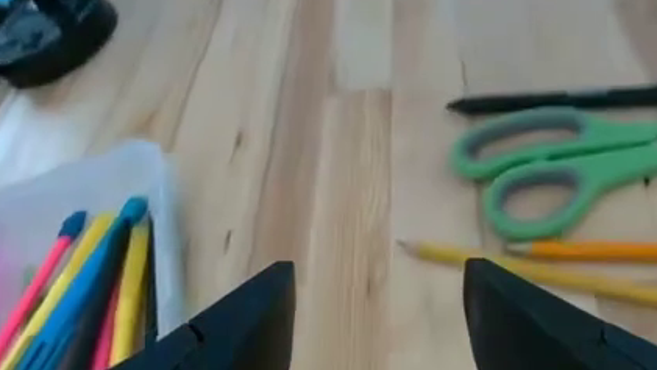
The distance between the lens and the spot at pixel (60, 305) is 27 centimetres.
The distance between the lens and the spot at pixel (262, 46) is 39 centimetres.
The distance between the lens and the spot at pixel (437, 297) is 23 centimetres.
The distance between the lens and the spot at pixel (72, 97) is 44 centimetres.
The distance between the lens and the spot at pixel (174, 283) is 25 centimetres.
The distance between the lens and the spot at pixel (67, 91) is 45 centimetres.
